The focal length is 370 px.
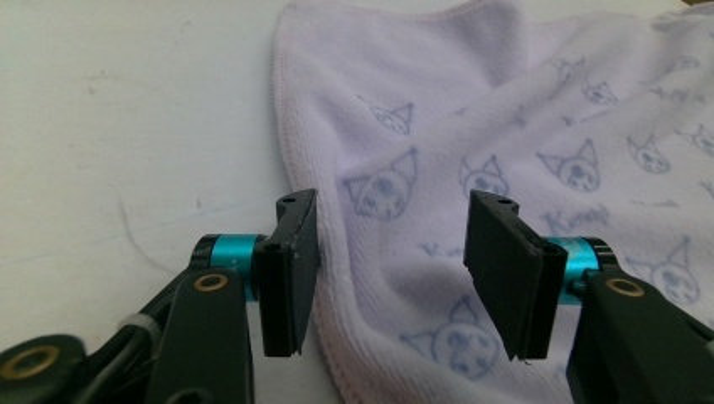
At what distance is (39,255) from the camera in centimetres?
10.6

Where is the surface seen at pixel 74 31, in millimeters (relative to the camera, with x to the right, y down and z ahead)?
(-128, -78, 165)

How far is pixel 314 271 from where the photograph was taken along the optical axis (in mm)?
90

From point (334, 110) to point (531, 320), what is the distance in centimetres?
10.7

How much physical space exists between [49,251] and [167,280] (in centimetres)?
3.5

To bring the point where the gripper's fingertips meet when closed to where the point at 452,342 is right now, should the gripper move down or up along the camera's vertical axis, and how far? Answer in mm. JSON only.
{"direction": "down", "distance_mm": 28}

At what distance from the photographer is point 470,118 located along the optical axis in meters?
0.158

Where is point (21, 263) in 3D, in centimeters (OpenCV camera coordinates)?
(-9.6, 1.8, 10.3)

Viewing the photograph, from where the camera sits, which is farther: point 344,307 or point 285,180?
point 285,180

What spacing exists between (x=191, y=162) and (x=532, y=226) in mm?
126

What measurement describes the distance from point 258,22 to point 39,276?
15.5 cm

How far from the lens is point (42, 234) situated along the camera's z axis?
10.9 centimetres

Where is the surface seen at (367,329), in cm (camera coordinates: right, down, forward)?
(0.3, 3.1, 8.9)

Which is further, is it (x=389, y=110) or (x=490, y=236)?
(x=389, y=110)

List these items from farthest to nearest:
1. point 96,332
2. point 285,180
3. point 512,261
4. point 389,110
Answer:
point 389,110 → point 285,180 → point 96,332 → point 512,261

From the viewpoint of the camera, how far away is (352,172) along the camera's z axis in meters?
0.125

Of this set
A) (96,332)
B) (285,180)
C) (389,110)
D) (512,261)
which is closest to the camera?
(512,261)

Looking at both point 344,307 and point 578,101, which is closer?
point 344,307

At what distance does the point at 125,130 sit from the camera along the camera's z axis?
0.138m

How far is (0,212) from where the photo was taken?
11.1cm

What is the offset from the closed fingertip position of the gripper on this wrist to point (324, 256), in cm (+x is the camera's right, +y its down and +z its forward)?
(-1.8, 0.7, -1.7)

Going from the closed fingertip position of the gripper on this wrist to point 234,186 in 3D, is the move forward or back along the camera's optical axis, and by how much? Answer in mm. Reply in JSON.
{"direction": "forward", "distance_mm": 19}

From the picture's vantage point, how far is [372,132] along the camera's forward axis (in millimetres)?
146

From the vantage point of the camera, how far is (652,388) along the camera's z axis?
0.048m

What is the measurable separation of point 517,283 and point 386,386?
0.037 m

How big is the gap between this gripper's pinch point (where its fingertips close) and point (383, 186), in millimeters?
14

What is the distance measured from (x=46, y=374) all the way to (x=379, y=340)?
62 millimetres
